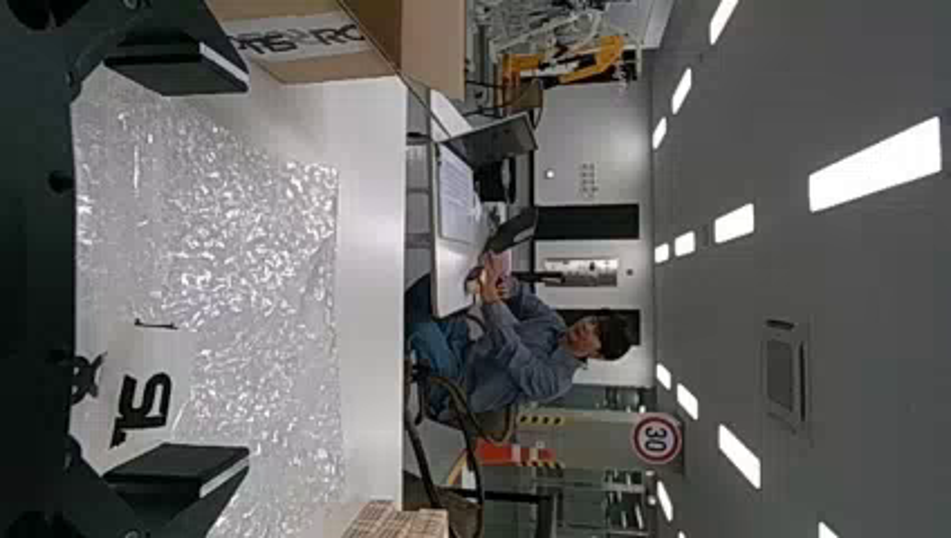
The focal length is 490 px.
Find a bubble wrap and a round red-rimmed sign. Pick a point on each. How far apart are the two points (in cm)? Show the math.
Bubble wrap: pixel (207, 234), depth ≈ 25.4 cm
Round red-rimmed sign: pixel (656, 436), depth ≈ 459.4 cm
Difference across the image ≈ 241.0 cm
Depth difference = 459.4 - 25.4 = 434.0 cm
Straight-line distance = √(difference across the image² + depth difference²) = √(241.0² + 434.0²) = 496.4 cm
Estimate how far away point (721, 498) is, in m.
5.618
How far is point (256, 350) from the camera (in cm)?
29.3
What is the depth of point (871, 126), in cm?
278.4
